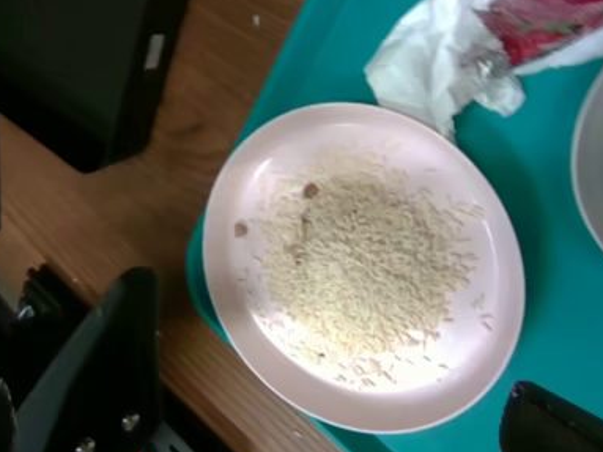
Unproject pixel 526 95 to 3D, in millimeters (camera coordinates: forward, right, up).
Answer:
(245, 103, 61)

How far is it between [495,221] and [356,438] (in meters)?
0.159

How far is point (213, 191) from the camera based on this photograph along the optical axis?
0.315 metres

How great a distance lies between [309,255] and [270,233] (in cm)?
3.4

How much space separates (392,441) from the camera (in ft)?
1.033

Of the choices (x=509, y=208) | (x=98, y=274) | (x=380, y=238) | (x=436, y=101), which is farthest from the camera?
(x=98, y=274)

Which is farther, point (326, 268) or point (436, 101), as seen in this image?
point (326, 268)

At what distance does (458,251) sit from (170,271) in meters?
0.209

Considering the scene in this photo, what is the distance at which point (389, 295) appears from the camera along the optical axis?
283 mm

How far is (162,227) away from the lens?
0.371 metres

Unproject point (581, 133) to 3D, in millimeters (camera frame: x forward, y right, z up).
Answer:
(198, 103, 34)

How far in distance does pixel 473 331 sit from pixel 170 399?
0.818ft

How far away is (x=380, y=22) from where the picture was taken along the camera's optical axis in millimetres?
267

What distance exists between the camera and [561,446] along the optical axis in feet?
0.266

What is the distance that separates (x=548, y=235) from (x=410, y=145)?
78 millimetres

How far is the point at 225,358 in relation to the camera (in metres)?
0.369

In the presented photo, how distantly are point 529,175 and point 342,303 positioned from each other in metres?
0.117

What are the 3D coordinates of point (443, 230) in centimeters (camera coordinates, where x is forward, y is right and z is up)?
(26.9, 7.2, -0.2)

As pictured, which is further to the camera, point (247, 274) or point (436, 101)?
point (247, 274)

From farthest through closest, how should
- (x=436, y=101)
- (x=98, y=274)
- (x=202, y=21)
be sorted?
(x=98, y=274) > (x=202, y=21) > (x=436, y=101)

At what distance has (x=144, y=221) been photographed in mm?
378

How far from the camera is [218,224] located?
325 millimetres

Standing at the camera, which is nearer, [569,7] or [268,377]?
[569,7]
